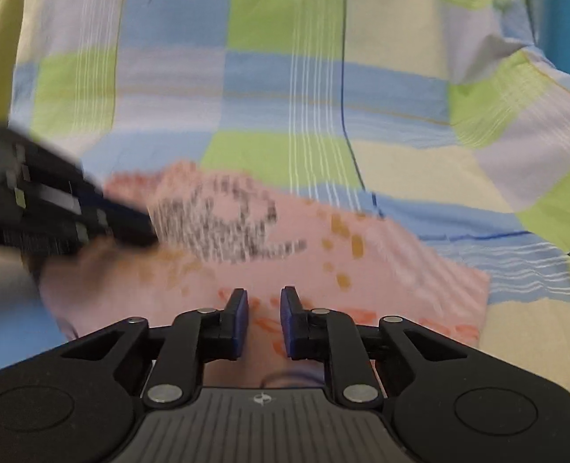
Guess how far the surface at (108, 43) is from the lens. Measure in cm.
The surface at (108, 43) sits about 41.5 cm away.
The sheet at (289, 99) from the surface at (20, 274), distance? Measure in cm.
I'd say 42.4 cm.
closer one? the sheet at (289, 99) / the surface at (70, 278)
That would be the surface at (70, 278).
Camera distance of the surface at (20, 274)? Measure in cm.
19.4 cm from the camera.
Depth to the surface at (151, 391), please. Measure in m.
Around 0.056 m.
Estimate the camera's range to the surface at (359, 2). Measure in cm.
The camera is 42.1 cm from the surface at (359, 2).
